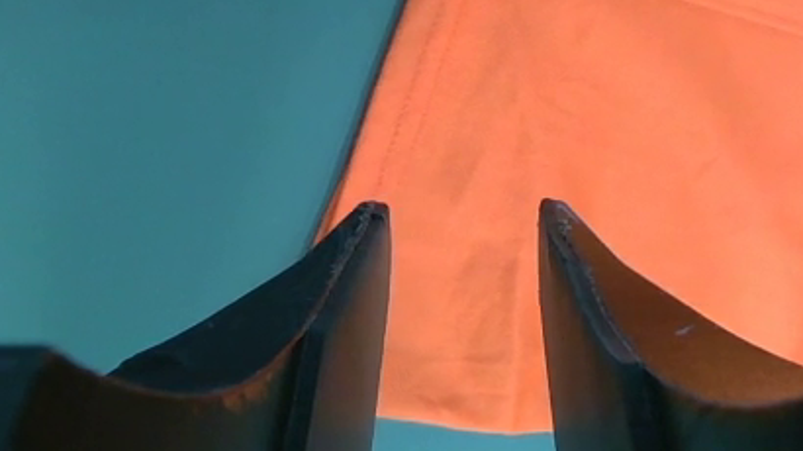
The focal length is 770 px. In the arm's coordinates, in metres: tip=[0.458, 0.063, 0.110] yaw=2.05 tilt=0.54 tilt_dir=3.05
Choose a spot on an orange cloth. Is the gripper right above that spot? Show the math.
Orange cloth: at (741, 4)
Going straight down, the gripper lands at: (368, 66)
Error right in the picture ≈ 0.125 m
Error up in the picture ≈ 0.008 m
Picture right, in the arm's axes = (cos(yaw), sin(yaw)) = (cos(2.05), sin(2.05)) = (-0.461, 0.887)
Picture up, in the arm's axes = (-sin(yaw), cos(yaw)) = (-0.887, -0.461)
Move = error right × picture right + error up × picture up = 0.125 × (-0.461, 0.887) + 0.008 × (-0.887, -0.461) = (-0.065, 0.107) m
New position = tip + move = (0.458, 0.063) + (-0.065, 0.107) = (0.393, 0.170) m
Distance to move = √((-0.065)² + 0.107²) = 0.125 m
Lined up (within 0.02 m)? 0.125 ≥ 0.02, so no
